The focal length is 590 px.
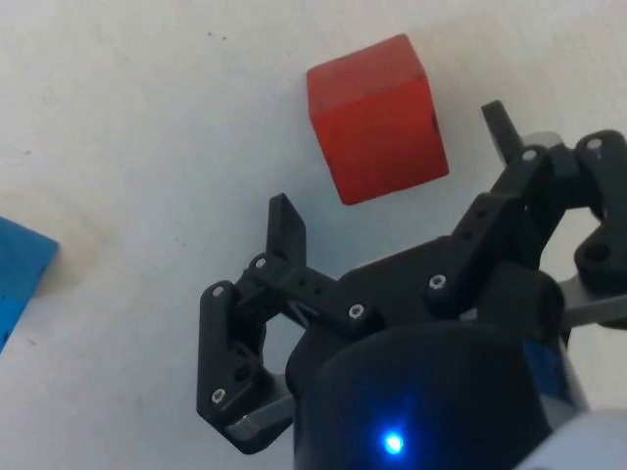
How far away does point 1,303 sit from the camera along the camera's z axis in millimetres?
293

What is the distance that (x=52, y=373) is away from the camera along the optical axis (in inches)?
15.61

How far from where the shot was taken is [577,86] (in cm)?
29.1

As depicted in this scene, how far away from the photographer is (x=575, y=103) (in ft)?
0.970

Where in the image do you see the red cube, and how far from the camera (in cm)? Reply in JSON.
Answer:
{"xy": [378, 117], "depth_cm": 23.7}

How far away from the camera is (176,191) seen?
0.317 m

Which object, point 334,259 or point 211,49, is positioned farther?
point 334,259

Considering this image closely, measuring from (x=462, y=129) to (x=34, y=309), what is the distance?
0.269 meters

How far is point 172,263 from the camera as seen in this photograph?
1.134 feet

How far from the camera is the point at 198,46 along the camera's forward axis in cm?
27.2

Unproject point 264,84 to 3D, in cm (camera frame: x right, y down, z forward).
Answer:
(-2.4, -7.6, 28.3)

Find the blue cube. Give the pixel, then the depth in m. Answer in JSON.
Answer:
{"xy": [21, 270], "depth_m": 0.305}

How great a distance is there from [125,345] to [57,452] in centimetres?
13.3

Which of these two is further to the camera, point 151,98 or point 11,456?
point 11,456

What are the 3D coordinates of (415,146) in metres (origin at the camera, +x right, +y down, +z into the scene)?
(0.041, -0.041, 0.245)

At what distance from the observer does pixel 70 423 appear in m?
0.428

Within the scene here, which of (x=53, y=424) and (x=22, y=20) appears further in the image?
(x=53, y=424)

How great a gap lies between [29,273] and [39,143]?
66 mm

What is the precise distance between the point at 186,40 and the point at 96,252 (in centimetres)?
13.5
